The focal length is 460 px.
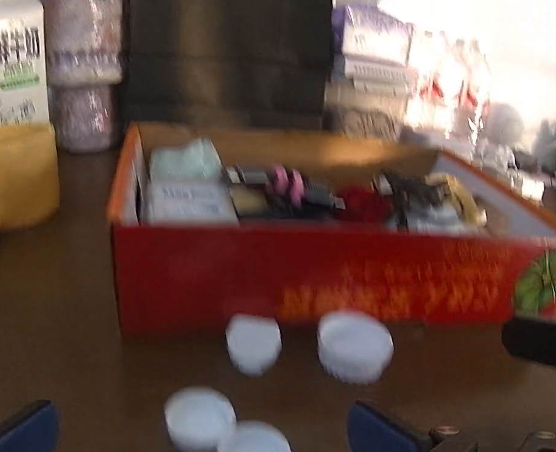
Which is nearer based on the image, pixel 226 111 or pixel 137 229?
pixel 137 229

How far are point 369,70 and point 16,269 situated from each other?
1.505 ft

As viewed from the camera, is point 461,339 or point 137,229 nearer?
point 137,229

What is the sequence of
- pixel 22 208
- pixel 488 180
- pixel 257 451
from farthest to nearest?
pixel 488 180 > pixel 22 208 > pixel 257 451

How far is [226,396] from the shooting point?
0.21 m

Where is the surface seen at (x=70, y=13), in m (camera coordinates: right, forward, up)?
(-0.238, 0.473, 0.271)

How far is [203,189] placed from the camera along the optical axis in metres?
0.33

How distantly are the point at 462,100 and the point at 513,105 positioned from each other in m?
0.16

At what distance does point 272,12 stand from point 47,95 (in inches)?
11.71

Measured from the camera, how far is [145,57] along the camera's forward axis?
0.53 meters

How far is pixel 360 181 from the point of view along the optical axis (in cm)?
47.3

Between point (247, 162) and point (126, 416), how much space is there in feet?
0.95

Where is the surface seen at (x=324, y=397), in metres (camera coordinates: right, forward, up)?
(0.025, 0.215, -0.084)

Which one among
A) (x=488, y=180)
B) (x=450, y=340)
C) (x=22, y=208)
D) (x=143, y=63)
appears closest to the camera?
(x=450, y=340)

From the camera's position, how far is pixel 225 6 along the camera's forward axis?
52.9 centimetres

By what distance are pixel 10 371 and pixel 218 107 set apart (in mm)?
447

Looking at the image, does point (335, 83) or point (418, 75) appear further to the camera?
point (418, 75)

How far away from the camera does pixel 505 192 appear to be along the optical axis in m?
0.38

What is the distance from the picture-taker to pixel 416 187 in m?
0.32

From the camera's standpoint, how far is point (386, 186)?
32.3 cm

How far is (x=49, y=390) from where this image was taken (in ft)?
0.62

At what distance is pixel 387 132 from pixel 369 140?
0.18 m

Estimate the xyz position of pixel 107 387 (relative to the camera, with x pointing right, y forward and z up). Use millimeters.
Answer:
(-82, 199, -77)
